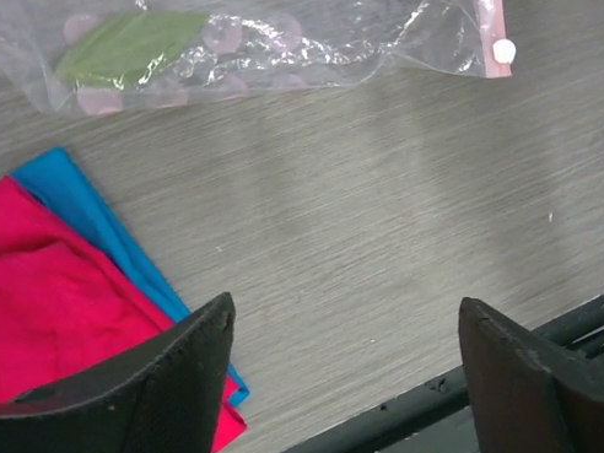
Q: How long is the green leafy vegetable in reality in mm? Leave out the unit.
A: 82
